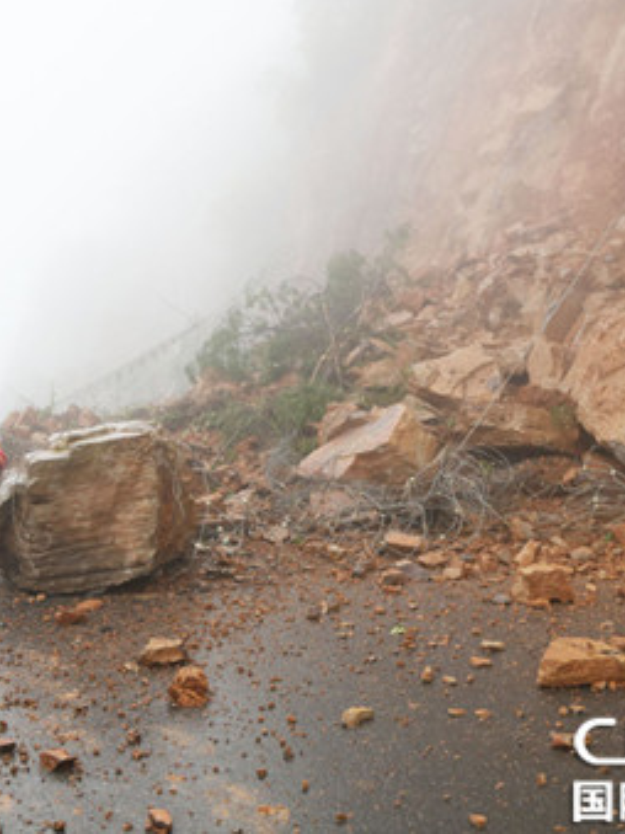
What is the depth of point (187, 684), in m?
3.449
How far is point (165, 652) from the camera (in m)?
3.818
